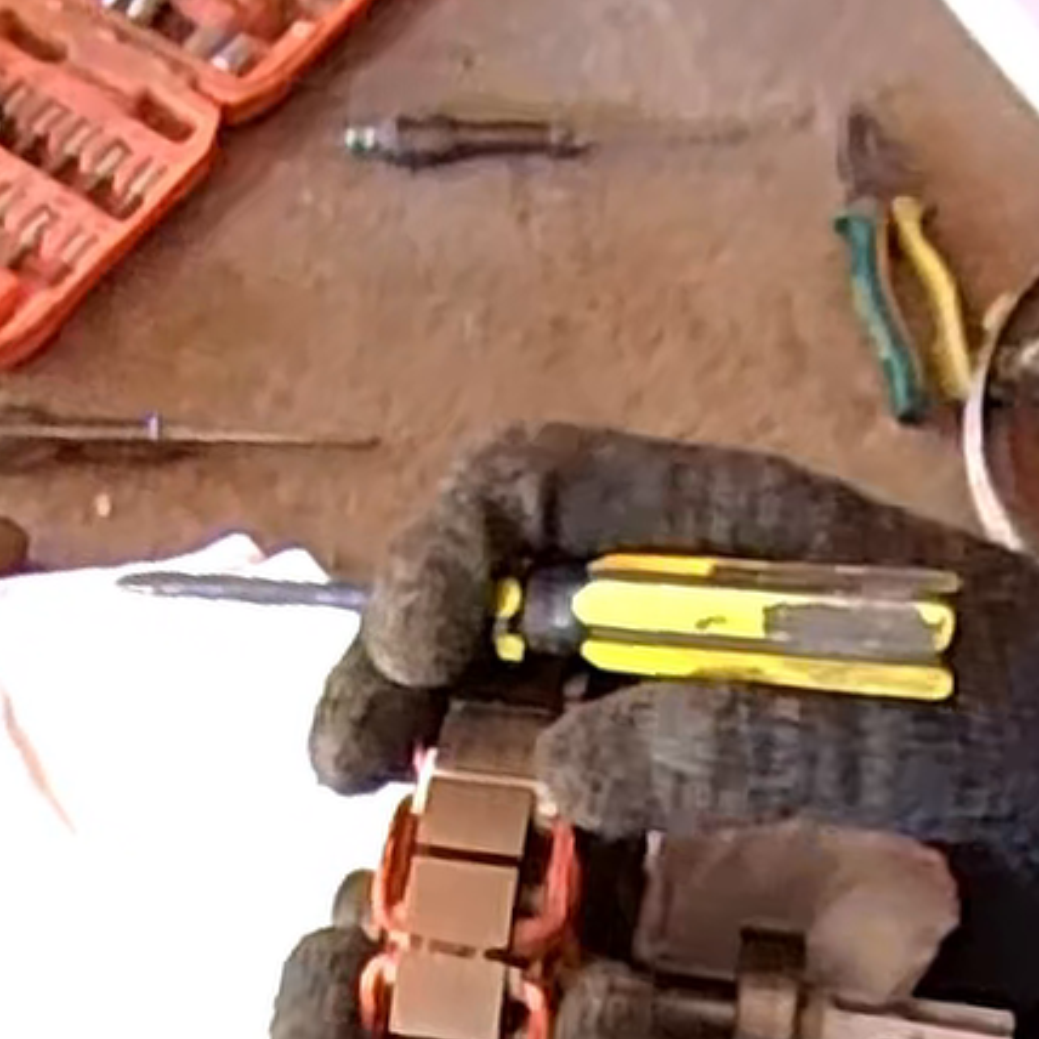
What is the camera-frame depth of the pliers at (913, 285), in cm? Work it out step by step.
Opposite edges: (844, 114), (946, 416)
True size parallel to the image plane ≈ 16.3 cm
Apparent size = sqrt((946 - 844)^2 + (416 - 114)^2) = 319 px
Focal length ≈ 1820 px
Depth = focal length * true size / apparent size = 1820 * 16.3 / 319 = 93.0 cm
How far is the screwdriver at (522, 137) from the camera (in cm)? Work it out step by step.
Opposite edges: (348, 154), (742, 125)
True size parallel to the image plane ≈ 20.6 cm
Apparent size = sqrt((742 - 348)^2 + (154 - 125)^2) = 395 px
Depth = focal length * true size / apparent size = 1820 * 20.6 / 395 = 94.9 cm
